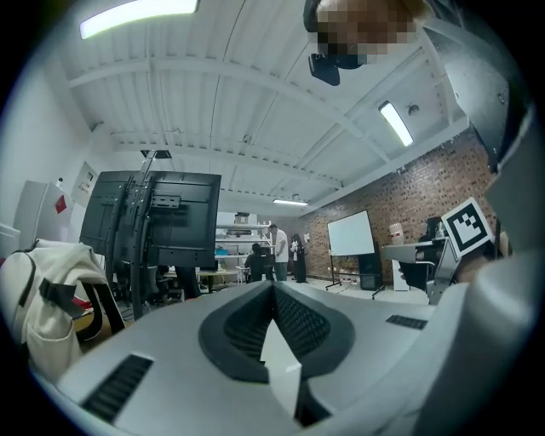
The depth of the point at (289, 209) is 5.1 metres.
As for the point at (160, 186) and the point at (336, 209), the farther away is the point at (336, 209).
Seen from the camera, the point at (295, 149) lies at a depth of 2.4 metres.
